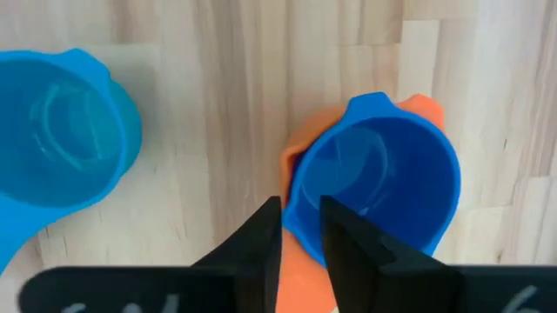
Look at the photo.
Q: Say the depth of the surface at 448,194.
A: Close to 11.1 centimeters.
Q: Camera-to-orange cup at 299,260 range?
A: Around 11.9 centimeters.
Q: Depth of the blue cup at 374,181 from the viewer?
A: About 14.5 centimeters from the camera.
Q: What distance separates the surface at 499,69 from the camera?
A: 17.3 centimeters or so.
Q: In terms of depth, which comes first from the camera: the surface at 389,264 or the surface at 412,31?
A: That would be the surface at 389,264.
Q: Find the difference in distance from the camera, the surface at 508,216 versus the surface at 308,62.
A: Roughly 4.2 centimeters.
